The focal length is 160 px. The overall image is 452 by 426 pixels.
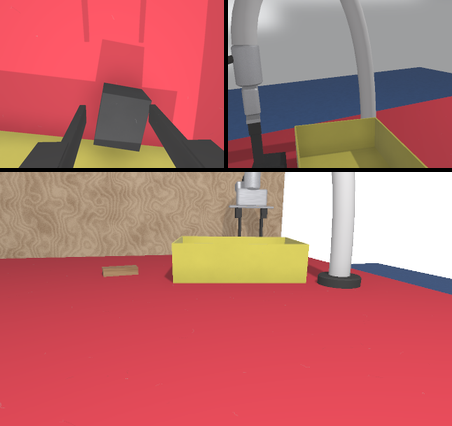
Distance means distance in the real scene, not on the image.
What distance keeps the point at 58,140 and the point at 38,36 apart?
0.143 meters

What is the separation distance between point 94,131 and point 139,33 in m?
0.152

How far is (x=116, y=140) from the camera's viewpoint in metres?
0.177

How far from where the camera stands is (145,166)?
0.629 feet

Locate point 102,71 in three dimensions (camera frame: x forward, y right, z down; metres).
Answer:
(0.213, -0.013, -0.016)

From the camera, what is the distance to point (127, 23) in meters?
0.201

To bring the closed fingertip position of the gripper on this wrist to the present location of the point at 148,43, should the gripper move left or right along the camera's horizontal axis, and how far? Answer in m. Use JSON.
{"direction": "right", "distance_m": 0.043}

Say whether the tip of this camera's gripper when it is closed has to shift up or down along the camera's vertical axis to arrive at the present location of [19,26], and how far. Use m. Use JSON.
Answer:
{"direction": "up", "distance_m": 0.100}

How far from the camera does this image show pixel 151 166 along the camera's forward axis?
19.3 cm

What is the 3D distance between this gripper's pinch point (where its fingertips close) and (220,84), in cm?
16.4

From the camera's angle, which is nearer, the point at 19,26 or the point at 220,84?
the point at 19,26

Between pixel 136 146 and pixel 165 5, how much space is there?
0.572 feet

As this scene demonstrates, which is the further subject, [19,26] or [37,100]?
[37,100]

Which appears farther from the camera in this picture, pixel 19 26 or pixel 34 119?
pixel 34 119

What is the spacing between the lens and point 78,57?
208 millimetres

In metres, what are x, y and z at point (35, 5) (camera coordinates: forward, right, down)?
(0.194, -0.093, -0.096)

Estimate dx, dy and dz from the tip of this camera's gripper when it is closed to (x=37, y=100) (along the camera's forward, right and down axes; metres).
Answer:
(0.068, -0.109, -0.006)

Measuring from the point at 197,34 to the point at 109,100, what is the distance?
0.477 ft

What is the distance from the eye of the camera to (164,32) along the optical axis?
8.02 inches

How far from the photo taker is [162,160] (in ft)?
0.683

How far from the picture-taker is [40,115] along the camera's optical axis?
224mm

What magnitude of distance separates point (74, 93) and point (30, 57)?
73mm

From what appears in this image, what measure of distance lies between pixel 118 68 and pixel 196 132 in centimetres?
15.1

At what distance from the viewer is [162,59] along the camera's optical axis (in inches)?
8.31

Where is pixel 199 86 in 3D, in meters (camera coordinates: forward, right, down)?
(0.220, 0.122, 0.004)
